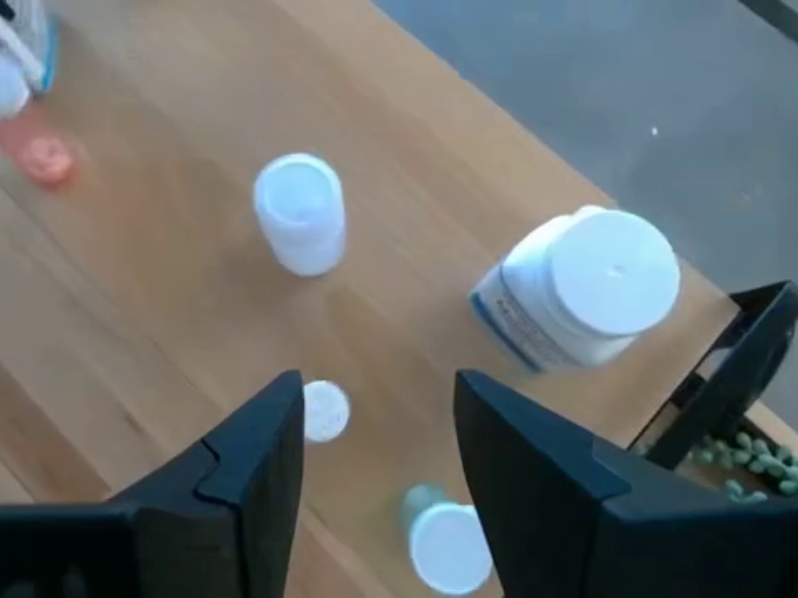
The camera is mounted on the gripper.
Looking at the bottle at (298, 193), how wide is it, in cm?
3.1 cm
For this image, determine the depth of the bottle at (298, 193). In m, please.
Roughly 0.189 m.
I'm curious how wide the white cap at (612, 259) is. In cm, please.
It's about 3.8 cm across.
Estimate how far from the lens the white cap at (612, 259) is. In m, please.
Roughly 0.160 m from the viewpoint.
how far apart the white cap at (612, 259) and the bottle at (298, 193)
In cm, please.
Estimated: 10.3 cm.
